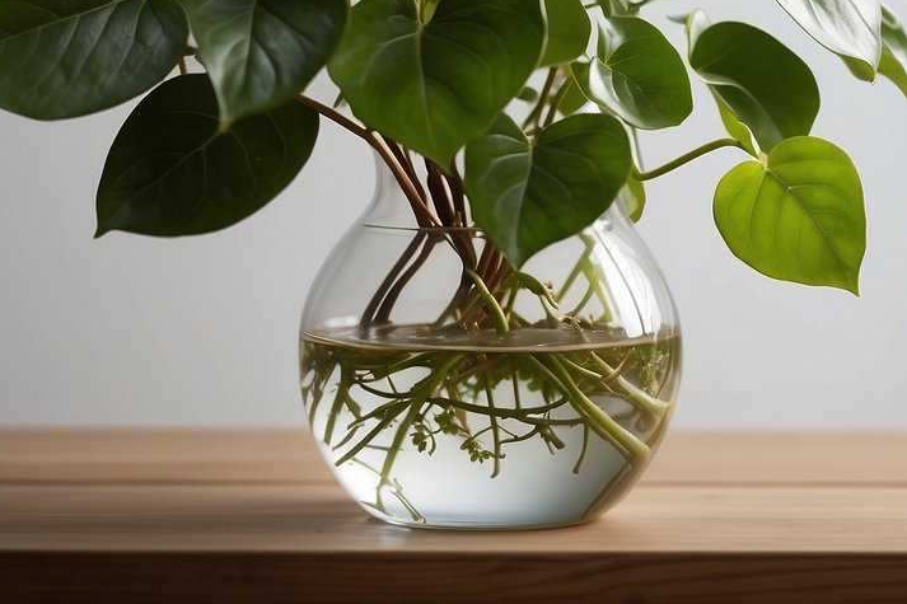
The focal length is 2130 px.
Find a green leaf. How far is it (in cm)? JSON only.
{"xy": [61, 28], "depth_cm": 75.8}
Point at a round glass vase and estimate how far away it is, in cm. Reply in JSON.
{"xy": [486, 369], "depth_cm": 77.7}
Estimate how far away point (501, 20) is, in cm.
73.8
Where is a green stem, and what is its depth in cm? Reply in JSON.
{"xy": [688, 157], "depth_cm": 81.7}
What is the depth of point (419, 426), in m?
0.783
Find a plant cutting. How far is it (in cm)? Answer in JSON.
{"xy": [454, 89], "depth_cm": 72.9}
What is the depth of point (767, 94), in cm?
84.8
